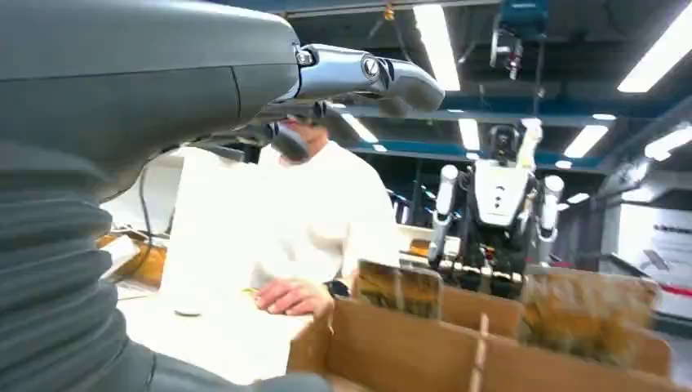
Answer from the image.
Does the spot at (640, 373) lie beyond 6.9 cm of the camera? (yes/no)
yes
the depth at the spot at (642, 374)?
15.6 cm
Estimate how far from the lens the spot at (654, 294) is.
13.7 cm
